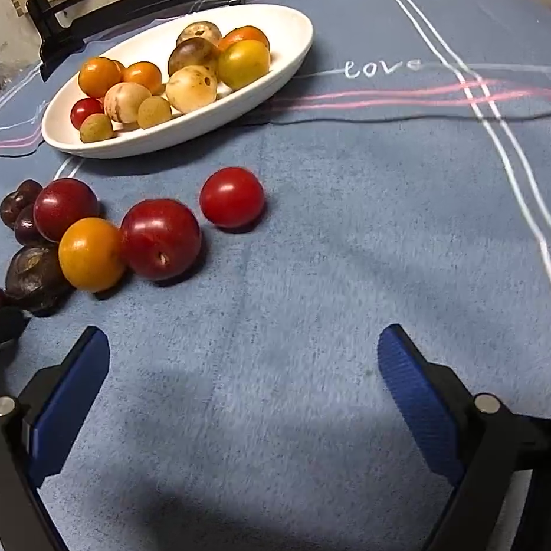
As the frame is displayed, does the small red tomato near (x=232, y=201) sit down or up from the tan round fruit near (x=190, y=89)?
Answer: down
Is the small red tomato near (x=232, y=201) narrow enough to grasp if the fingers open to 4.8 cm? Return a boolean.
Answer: true
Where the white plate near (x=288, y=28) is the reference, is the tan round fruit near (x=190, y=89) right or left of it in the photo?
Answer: left
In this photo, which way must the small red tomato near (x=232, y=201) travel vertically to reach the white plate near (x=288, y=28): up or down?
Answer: up
